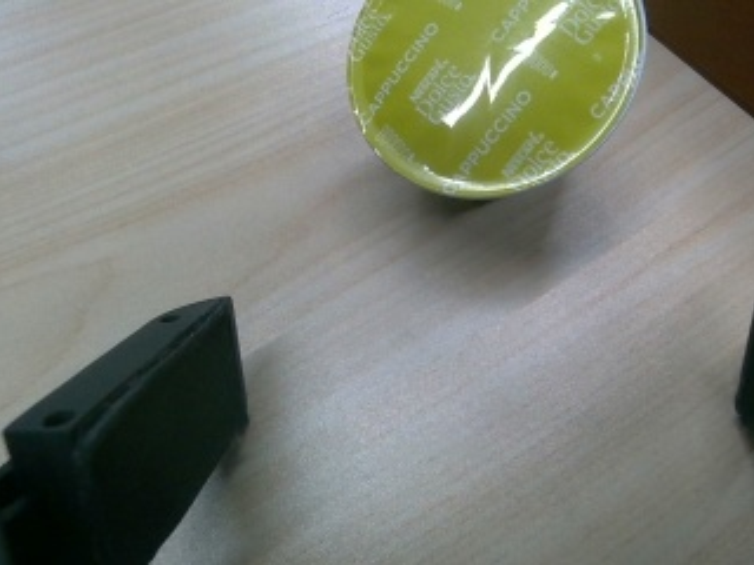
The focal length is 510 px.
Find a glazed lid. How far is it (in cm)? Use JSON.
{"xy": [491, 81], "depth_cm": 9.2}
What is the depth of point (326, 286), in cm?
11.2
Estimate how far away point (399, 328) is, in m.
0.107
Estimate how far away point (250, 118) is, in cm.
13.2
